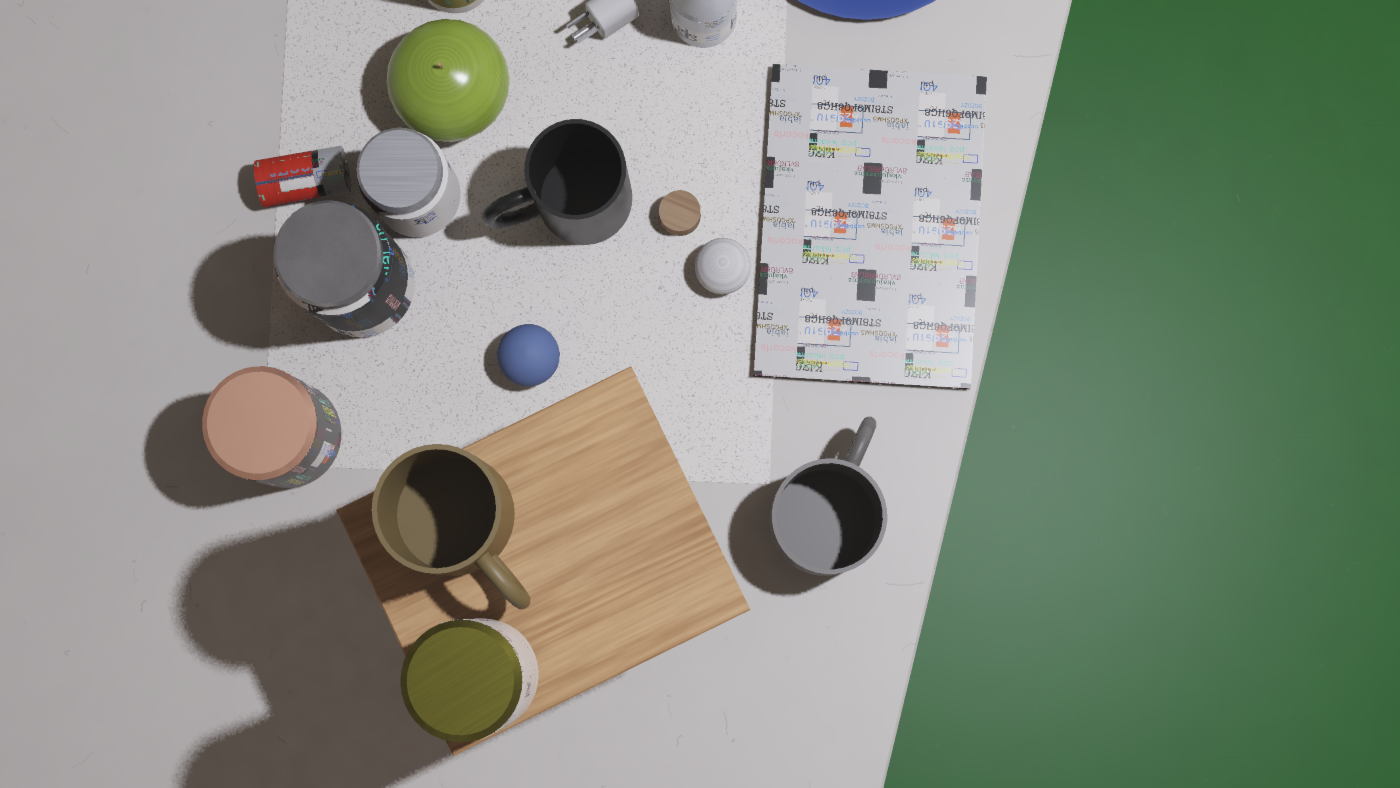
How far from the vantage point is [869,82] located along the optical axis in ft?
5.36

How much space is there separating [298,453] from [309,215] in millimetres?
154

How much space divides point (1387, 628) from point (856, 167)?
1039 millimetres

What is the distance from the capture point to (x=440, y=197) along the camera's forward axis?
1.56 meters

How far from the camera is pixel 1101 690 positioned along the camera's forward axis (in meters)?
2.38

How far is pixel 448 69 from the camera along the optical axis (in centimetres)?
156.8

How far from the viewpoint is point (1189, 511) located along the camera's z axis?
7.867 feet

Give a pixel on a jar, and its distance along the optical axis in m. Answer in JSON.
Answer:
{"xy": [343, 268], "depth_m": 1.483}

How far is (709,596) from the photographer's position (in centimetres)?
139.1

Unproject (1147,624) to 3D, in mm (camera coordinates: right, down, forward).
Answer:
(455, 234, 2388)

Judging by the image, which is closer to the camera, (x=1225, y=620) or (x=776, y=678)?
(x=776, y=678)

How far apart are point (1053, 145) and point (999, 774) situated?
64.8cm

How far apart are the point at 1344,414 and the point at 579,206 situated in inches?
42.63

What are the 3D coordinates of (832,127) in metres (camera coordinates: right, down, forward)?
(0.092, -0.185, 1.630)

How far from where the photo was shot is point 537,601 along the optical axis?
1.39 metres

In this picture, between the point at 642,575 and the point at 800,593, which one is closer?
the point at 642,575

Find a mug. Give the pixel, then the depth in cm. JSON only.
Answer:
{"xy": [570, 185], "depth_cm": 163.4}

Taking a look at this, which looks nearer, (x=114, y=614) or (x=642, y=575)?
(x=642, y=575)

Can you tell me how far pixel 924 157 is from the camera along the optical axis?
1.63 m
